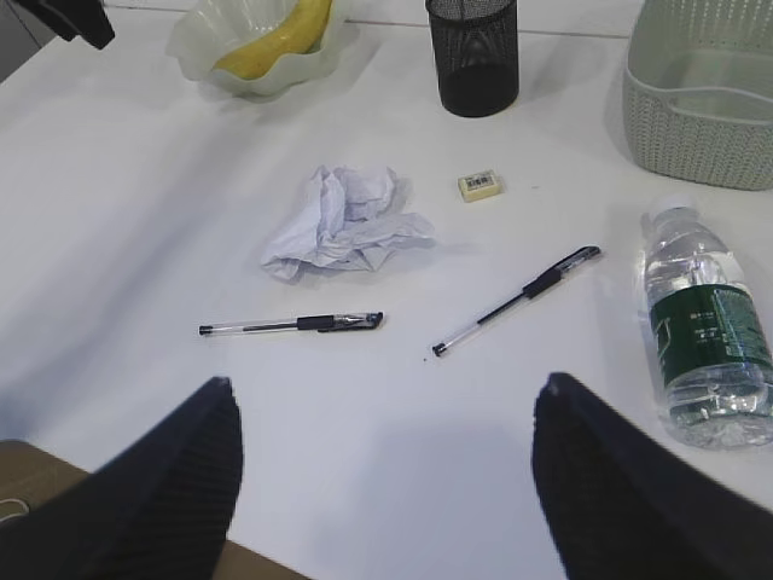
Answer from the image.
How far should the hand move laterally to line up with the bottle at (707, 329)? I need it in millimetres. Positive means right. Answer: 190
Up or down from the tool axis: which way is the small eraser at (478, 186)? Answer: down
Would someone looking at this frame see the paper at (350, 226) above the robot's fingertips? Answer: yes
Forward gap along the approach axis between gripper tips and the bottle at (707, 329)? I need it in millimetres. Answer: 195
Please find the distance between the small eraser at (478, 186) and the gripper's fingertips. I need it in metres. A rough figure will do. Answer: 0.41
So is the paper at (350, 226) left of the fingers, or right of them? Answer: left
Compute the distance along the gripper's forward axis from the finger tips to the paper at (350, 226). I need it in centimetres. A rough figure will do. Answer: 35
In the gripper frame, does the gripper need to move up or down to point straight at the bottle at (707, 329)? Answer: down
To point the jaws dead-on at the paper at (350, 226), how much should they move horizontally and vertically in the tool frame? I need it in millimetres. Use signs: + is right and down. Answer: [-21, 94]
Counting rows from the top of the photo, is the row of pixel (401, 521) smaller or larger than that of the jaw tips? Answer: larger
